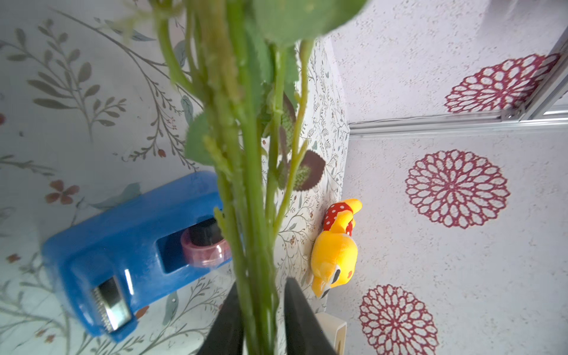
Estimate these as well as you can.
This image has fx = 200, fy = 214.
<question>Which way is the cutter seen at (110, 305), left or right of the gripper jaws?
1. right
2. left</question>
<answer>2.</answer>
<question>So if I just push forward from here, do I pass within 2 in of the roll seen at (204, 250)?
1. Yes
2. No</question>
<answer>1.</answer>
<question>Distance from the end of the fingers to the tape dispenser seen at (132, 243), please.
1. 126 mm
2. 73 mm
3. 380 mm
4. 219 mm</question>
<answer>2.</answer>
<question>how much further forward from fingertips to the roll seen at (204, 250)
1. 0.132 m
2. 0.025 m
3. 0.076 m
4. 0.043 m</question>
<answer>2.</answer>
